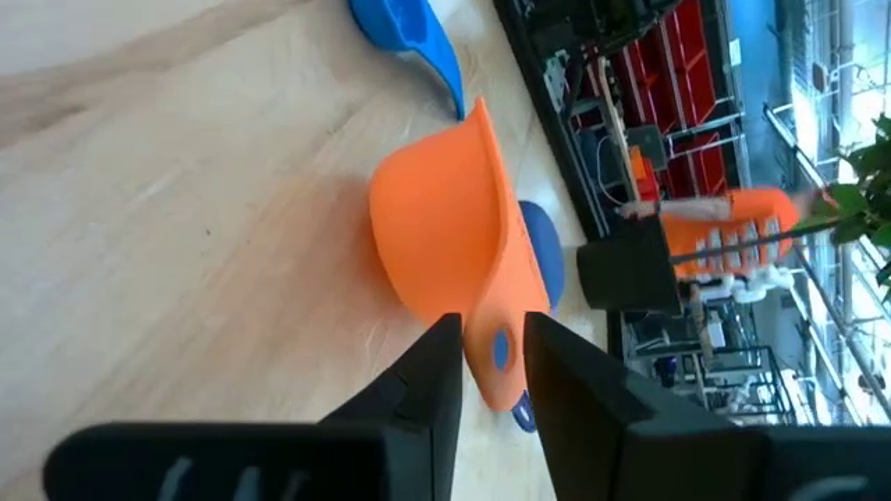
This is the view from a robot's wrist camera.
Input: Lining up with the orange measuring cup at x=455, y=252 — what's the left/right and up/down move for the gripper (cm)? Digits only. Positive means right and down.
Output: -0.8, -0.6
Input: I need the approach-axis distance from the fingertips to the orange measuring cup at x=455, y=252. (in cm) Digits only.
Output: 3.7
